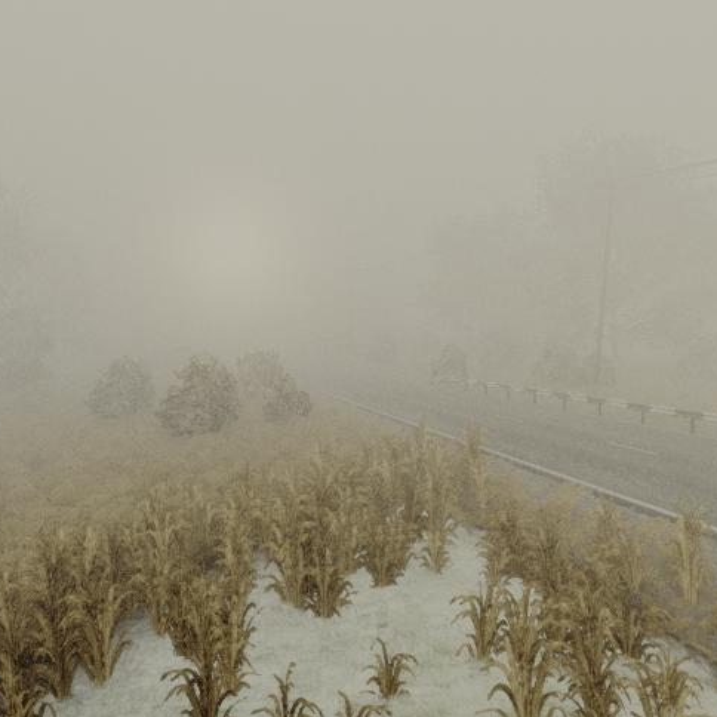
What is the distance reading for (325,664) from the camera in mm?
7780

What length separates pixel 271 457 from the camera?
18033 millimetres

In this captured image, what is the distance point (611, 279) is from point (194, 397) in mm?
32012

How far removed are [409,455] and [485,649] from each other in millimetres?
6924

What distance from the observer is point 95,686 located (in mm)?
7083

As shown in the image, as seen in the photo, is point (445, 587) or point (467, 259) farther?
point (467, 259)

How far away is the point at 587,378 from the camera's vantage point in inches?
1182

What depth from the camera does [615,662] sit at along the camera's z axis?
24.1 ft

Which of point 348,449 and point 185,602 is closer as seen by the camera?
point 185,602

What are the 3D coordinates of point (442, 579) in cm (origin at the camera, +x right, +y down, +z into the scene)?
(178, 478, 1021)

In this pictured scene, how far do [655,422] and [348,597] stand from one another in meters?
17.0

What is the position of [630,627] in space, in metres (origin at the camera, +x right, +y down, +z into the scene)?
(3.99, 3.98, 7.15)

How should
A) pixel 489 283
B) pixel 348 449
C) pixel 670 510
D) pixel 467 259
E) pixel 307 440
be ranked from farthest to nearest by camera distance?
pixel 489 283 → pixel 467 259 → pixel 307 440 → pixel 348 449 → pixel 670 510

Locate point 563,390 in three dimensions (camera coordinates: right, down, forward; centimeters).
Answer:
(1219, 196, 2903)

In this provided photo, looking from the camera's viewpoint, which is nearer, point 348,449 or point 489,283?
point 348,449

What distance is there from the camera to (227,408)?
73.1ft

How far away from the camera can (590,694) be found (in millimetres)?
6191

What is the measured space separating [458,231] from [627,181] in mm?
18561

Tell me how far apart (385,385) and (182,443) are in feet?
57.6

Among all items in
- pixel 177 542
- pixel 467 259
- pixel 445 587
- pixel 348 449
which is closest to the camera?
pixel 177 542
